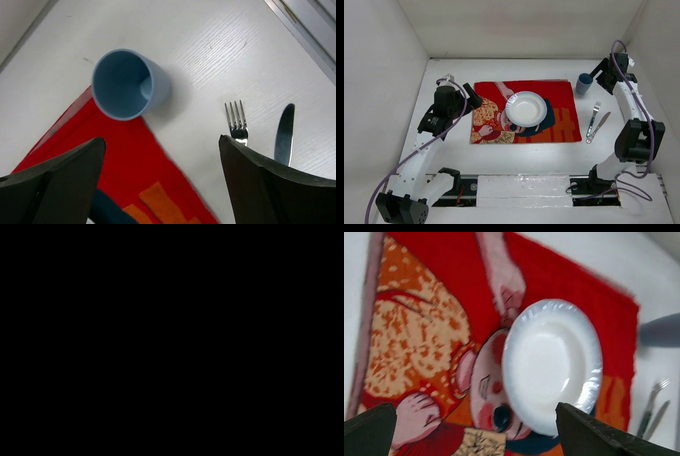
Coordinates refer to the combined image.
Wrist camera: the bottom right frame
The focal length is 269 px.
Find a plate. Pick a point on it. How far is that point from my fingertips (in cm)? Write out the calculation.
Where the fingertips would meet: pixel (475, 408), depth ≈ 14.9 cm
Plate: pixel (552, 365), depth ≈ 44.6 cm
Forward = object depth − fingertip depth = 44.6 − 14.9 = 29.7 cm
Right of the fingertips ≈ 11.7 cm
Down from the fingertips ≈ -3.9 cm
Straight-line distance = √(forward² + right² + down²) = √(29.7² + 11.7² + (-3.9)²) = 32.2 cm
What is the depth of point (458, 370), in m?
0.366
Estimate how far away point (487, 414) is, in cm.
38.9
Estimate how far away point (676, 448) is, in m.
0.701
